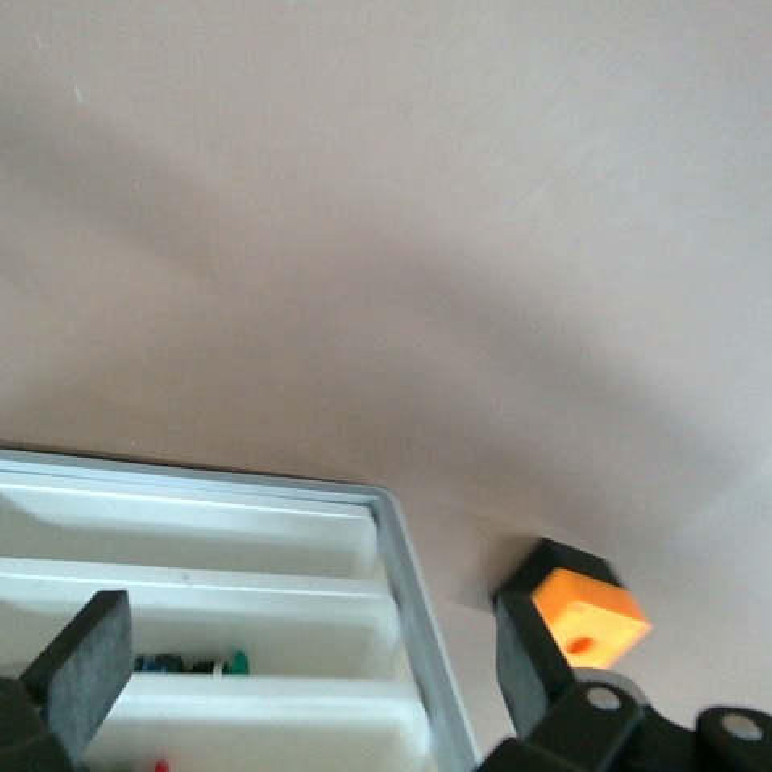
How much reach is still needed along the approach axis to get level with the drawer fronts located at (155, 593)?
6.5in
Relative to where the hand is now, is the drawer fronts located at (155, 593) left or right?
left
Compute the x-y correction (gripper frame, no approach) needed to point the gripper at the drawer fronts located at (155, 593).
left 3.8in, down 2.4in
